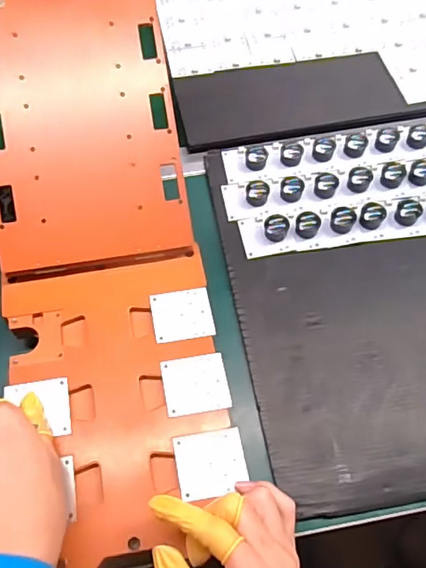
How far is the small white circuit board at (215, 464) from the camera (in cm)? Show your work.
Endpoints: (177, 471), (245, 459)
Physical size ~ 4.8 cm
Size in the image = sqrt((245 - 177)**2 + (471 - 459)**2) = 69 px
Focal length ~ 520 px
Distance = focal length * physical size / size in the image = 520 * 4.8 / 69 = 36.2 cm
